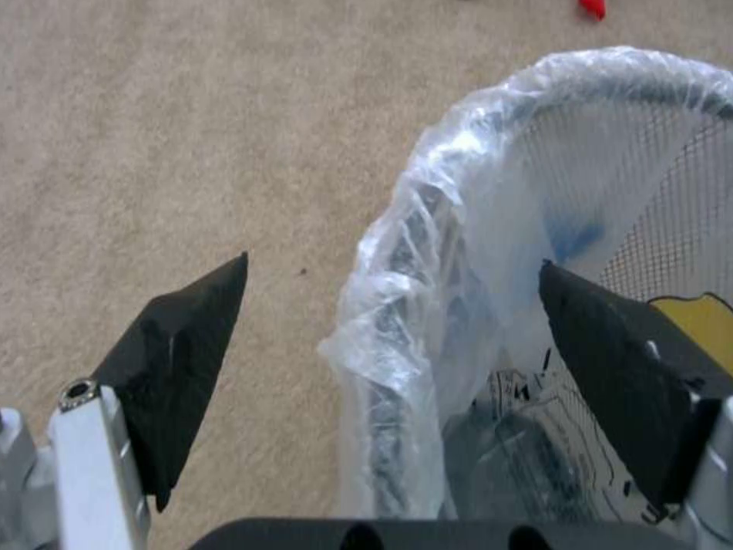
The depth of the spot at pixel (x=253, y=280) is 417 mm.
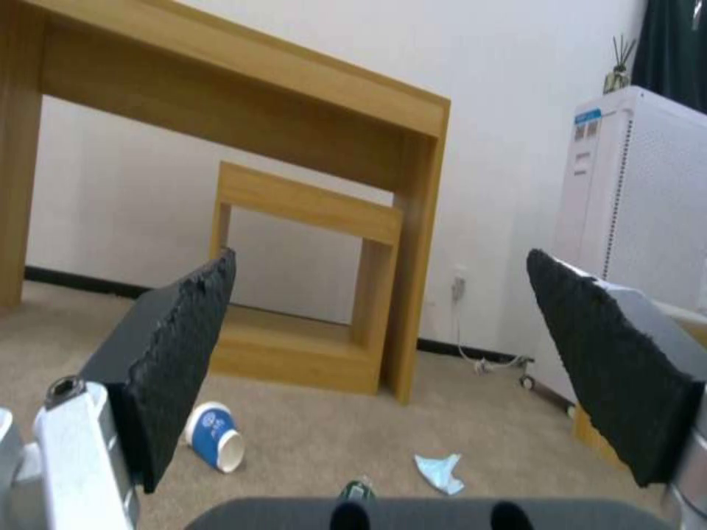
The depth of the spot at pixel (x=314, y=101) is 1284 mm.
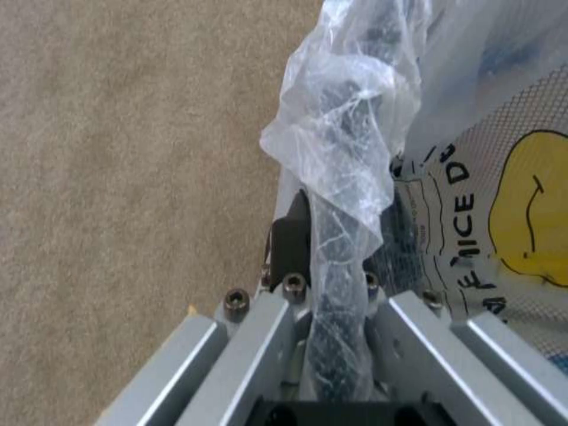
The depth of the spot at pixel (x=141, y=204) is 397 mm.
